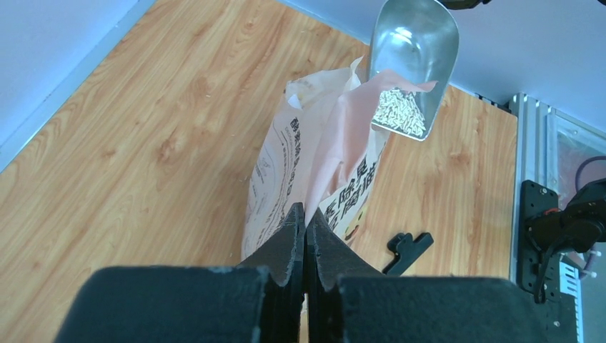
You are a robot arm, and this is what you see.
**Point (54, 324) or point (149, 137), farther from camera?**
Point (149, 137)

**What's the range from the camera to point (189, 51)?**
Roughly 0.497 m

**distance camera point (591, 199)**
Roughly 0.415 m

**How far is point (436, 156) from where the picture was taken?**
Roughly 0.537 m

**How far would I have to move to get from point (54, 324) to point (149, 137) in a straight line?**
Roughly 0.242 m

